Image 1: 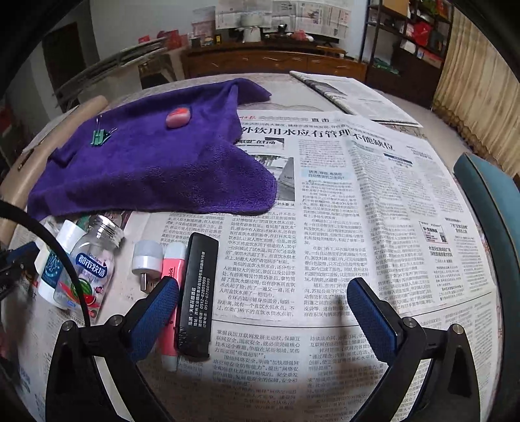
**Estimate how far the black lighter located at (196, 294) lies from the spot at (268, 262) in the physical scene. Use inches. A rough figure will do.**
2

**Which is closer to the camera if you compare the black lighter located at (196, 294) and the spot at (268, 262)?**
black lighter located at (196, 294)

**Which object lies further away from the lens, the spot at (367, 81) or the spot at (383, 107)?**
spot at (367, 81)

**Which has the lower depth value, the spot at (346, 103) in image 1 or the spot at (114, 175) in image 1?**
spot at (114, 175) in image 1

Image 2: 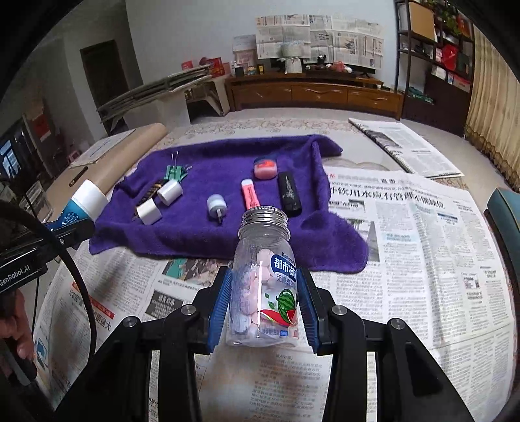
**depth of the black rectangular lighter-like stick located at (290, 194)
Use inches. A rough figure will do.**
10

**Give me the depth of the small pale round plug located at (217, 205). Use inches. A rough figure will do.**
9

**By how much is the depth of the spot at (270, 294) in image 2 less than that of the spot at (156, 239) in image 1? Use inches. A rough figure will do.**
2

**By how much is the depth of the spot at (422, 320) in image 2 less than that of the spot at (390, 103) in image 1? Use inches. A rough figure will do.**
8

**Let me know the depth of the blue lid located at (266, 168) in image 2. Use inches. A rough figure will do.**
11

